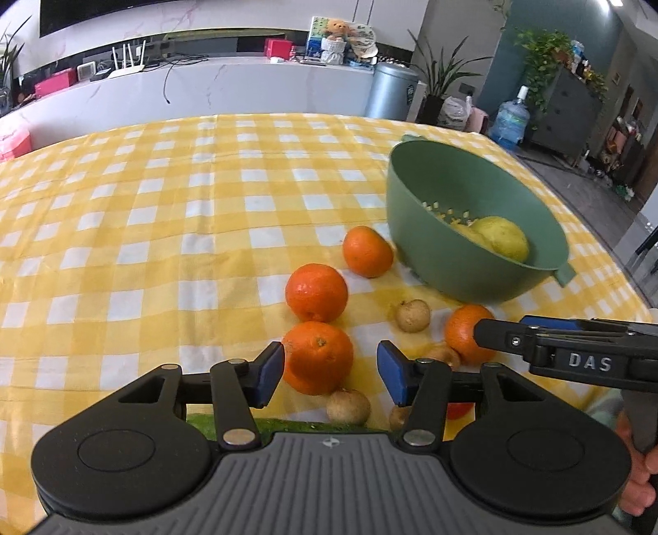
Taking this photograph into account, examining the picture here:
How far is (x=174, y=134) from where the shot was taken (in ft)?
1.281

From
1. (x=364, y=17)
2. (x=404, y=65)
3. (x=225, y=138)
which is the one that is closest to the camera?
(x=225, y=138)

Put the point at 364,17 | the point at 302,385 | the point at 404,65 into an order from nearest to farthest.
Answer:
the point at 302,385 → the point at 364,17 → the point at 404,65

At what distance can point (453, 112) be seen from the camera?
1857mm

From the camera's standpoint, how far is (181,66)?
1149 mm

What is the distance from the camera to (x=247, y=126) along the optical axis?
43.4cm

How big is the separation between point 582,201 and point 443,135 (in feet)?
7.594

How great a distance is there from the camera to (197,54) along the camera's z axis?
1.333m

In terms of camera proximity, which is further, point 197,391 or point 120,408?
point 197,391

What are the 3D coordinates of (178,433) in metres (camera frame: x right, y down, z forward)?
(-0.035, 0.036, 0.057)

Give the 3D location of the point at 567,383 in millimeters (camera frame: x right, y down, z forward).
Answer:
(228, 104, 216)

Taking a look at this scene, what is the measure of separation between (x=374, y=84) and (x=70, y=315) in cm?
175.2

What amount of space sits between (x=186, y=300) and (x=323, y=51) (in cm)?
183.0

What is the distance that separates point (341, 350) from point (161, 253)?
17.8cm

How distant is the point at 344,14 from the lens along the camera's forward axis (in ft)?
4.475

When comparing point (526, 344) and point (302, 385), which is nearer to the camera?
point (526, 344)

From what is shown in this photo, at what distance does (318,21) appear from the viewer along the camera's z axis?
4.441 feet

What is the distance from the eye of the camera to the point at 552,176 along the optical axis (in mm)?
2024

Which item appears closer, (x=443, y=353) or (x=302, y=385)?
(x=302, y=385)

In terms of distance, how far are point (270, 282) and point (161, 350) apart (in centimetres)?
10.0

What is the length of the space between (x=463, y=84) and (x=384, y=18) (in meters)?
0.895

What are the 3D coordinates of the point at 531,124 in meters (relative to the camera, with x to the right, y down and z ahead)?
(1.806, -1.354, 2.074)

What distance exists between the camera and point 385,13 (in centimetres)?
140.3
